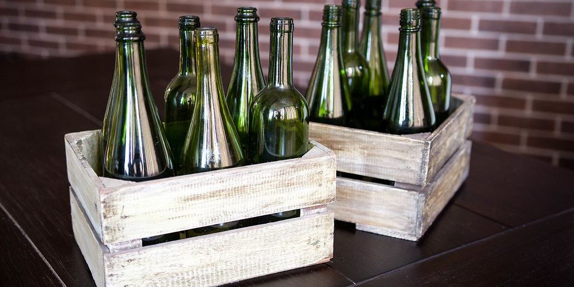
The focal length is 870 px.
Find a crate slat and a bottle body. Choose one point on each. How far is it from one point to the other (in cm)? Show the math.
Crate slat: pixel (196, 193), depth ~ 117.6 cm
Bottle body: pixel (279, 107), depth ~ 125.4 cm
Difference across the image ~ 16.3 cm
Depth difference = 125.4 - 117.6 = 7.8 cm
Straight-line distance = sqrt(difference across the image**2 + depth difference**2) = sqrt(16.3**2 + 7.8**2) = 18.1 cm
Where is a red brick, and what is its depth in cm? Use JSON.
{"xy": [507, 26], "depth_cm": 269.7}
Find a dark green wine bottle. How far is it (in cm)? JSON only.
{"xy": [136, 121], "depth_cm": 120.2}
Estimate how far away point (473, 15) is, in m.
2.737
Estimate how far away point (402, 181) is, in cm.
137.0
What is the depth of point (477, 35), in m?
2.756
